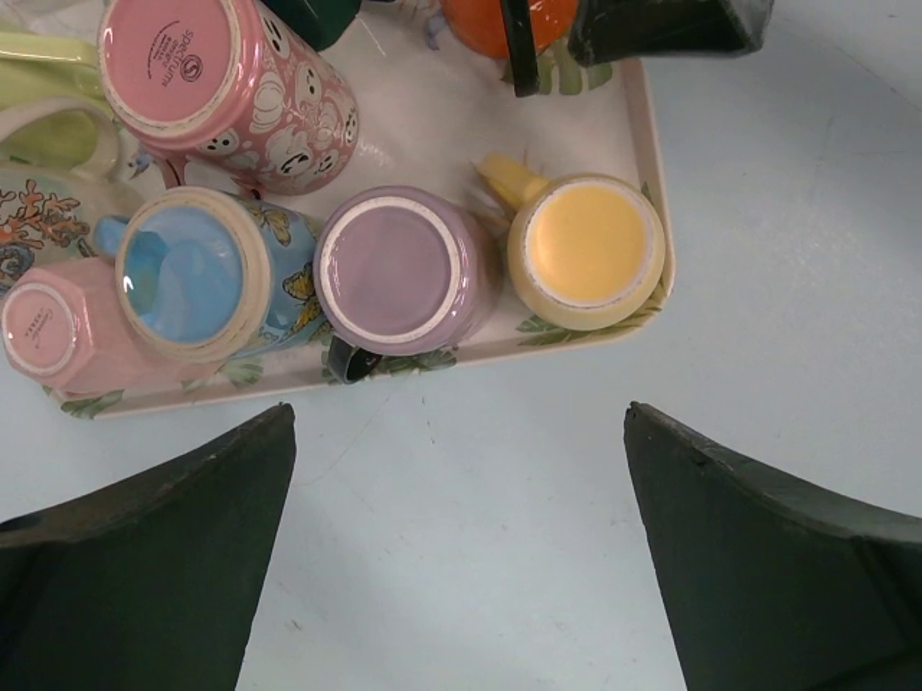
**To separate the white handle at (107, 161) from the yellow-green mug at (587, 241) by inserting the gripper between them, on which side of the yellow-green mug does it enter in the image, left or right? Answer in JSON.**
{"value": "left"}

**If the box drawn around the white handle is expanded until it covers the yellow-green mug too, which vertical edge of the box stays where it was, the right or left one? Answer in JSON.**
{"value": "left"}

**If the lens is focused on the white handle, should I tell the photographer to turn the focus nearer or farther to sharpen the yellow-green mug? Answer in JSON.**
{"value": "nearer"}

**If you set aside whichever of the white handle and the yellow-green mug is farther from the camera, is the yellow-green mug what remains? Answer in JSON.**
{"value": "yes"}

